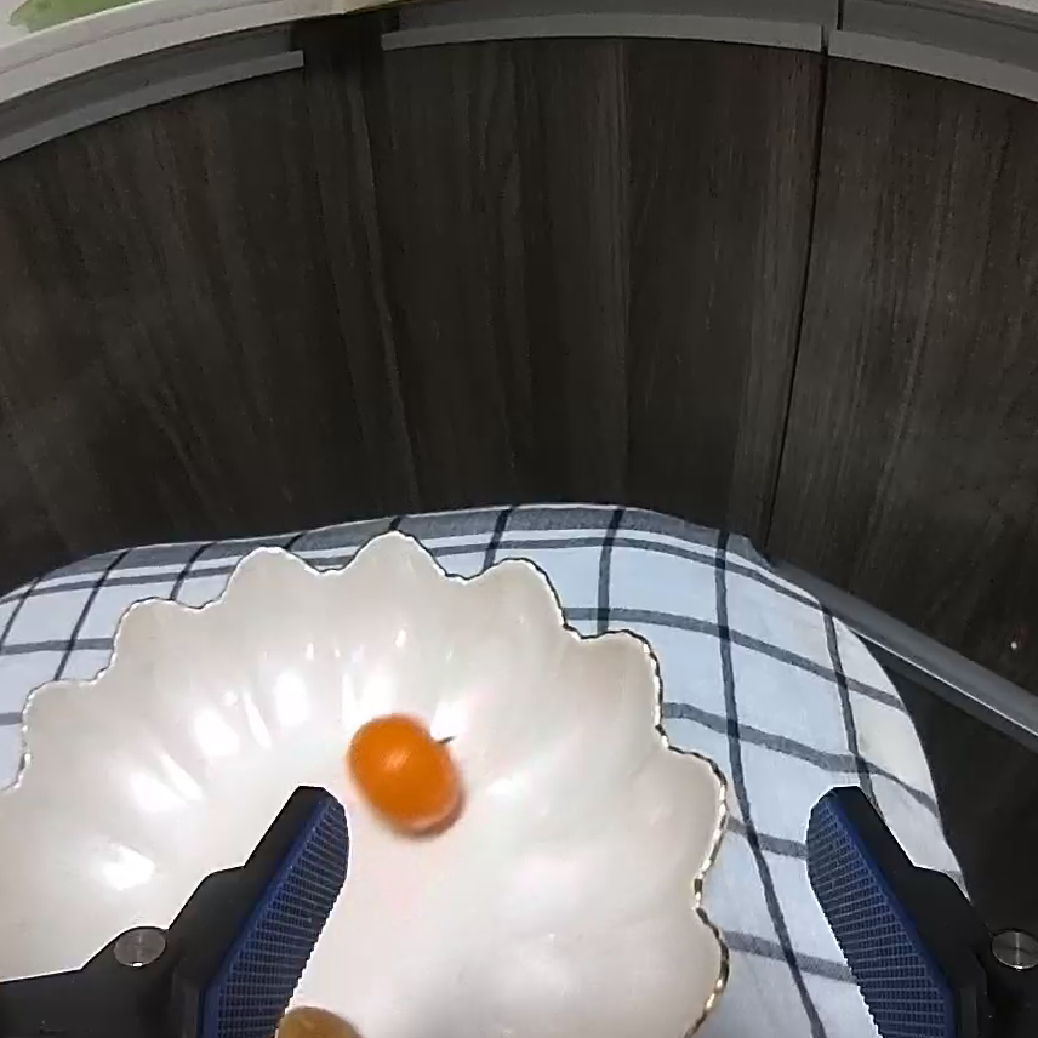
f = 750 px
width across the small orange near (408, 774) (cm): 5
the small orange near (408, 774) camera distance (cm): 26
